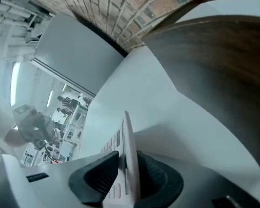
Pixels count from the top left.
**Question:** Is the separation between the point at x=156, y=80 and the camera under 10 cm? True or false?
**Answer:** false

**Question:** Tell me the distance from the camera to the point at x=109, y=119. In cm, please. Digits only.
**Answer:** 26.5

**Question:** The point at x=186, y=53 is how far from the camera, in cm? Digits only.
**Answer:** 4.5

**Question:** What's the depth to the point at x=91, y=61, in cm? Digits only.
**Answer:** 68.6

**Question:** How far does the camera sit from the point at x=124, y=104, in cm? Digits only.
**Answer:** 24.4

